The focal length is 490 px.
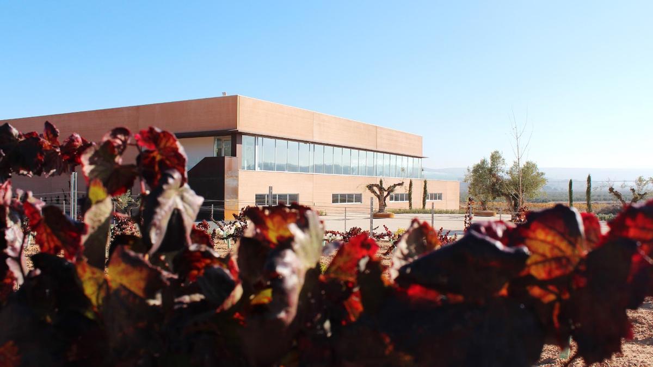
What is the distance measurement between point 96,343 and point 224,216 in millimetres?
24676

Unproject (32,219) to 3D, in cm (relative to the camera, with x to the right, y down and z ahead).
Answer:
(-68, 8, 113)

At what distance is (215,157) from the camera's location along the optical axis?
88.7 ft

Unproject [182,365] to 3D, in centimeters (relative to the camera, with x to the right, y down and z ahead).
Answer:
(-23, 29, 78)

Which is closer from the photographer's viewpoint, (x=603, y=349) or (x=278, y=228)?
(x=603, y=349)

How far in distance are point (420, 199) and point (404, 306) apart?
4498 centimetres

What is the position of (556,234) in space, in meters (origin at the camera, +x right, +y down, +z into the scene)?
(0.33, 0.07, 0.72)

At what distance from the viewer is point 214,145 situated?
29531 mm

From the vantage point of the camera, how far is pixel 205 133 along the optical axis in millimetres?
28734

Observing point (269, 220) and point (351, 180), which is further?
point (351, 180)

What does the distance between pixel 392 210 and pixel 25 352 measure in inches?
1536

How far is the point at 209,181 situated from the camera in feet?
88.6

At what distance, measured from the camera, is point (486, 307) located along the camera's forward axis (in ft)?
2.19

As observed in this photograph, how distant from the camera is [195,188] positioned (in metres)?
26.5

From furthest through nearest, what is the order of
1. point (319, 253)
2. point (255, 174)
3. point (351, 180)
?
1. point (351, 180)
2. point (255, 174)
3. point (319, 253)

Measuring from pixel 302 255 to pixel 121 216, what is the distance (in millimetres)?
514

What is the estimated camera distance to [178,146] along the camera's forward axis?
0.95 meters

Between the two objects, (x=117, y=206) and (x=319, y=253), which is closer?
(x=319, y=253)

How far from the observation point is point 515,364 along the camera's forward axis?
63cm

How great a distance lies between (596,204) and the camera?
1849 inches

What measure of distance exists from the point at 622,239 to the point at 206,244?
2.67ft

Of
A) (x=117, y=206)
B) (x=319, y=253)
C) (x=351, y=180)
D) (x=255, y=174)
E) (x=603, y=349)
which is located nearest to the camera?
(x=603, y=349)

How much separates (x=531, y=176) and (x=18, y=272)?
4818 centimetres
